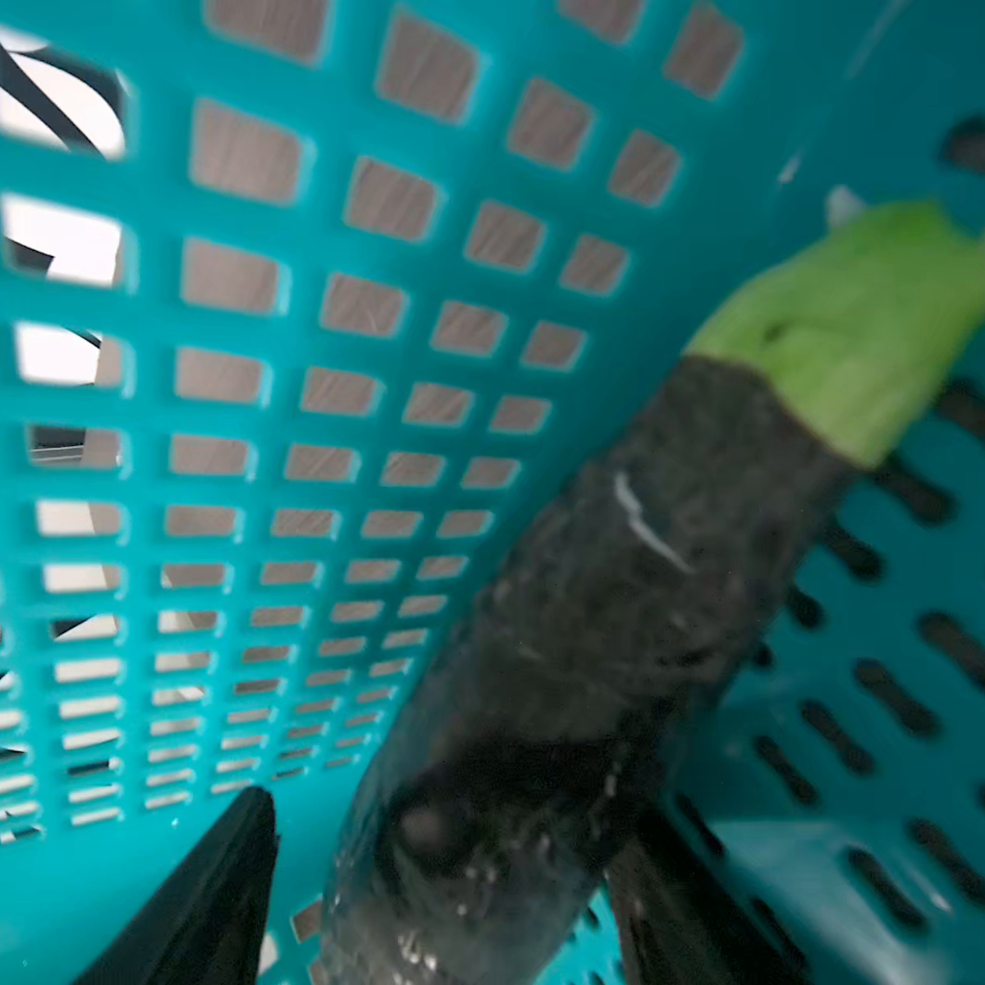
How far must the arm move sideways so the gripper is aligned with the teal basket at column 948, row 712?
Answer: right: 0.054 m
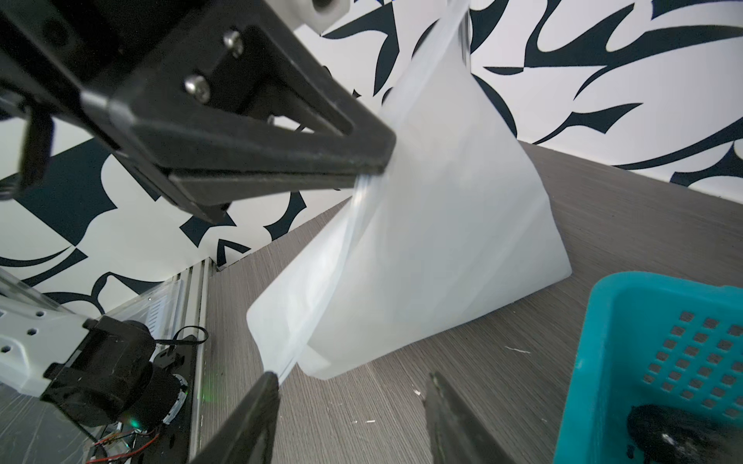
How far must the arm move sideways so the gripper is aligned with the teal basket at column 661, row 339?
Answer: right: 0.228 m
